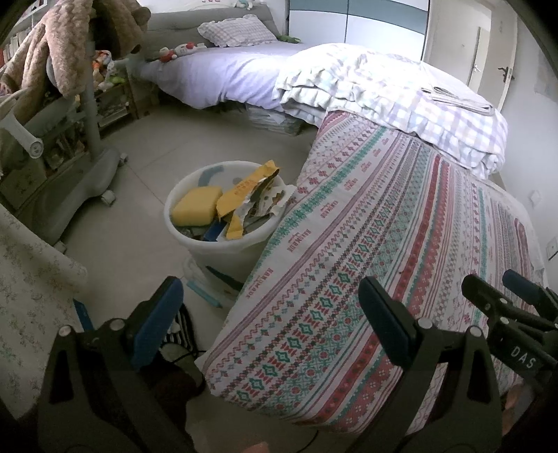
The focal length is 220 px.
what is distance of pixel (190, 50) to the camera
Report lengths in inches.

35.7 in

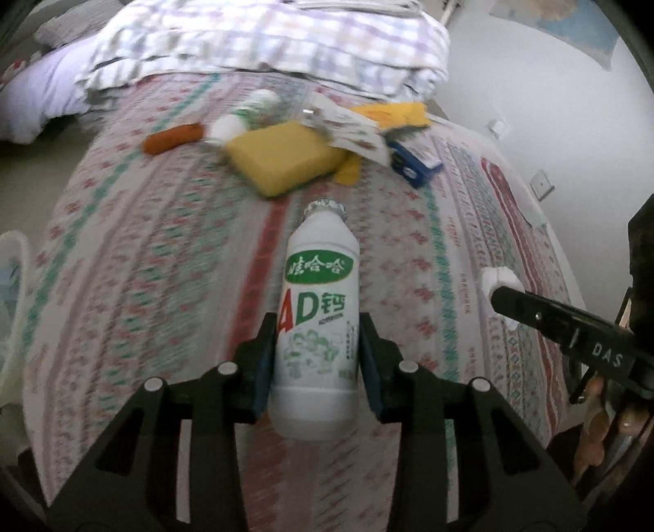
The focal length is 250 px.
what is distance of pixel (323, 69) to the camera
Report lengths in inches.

10.8 in

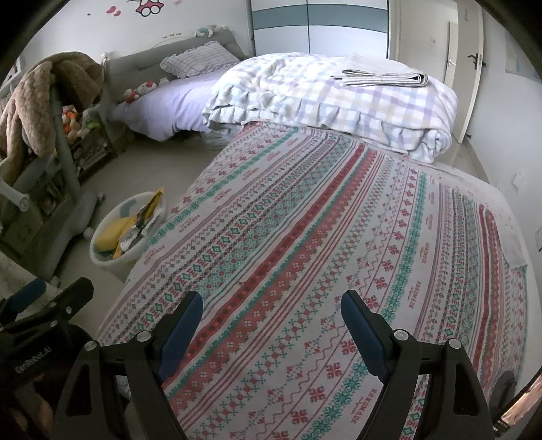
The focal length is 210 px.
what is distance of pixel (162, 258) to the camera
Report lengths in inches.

9.9 in

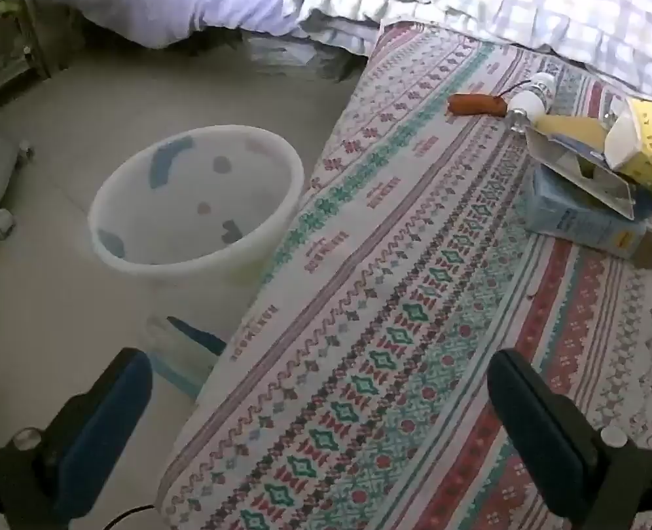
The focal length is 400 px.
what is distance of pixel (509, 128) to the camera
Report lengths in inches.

13.3 in

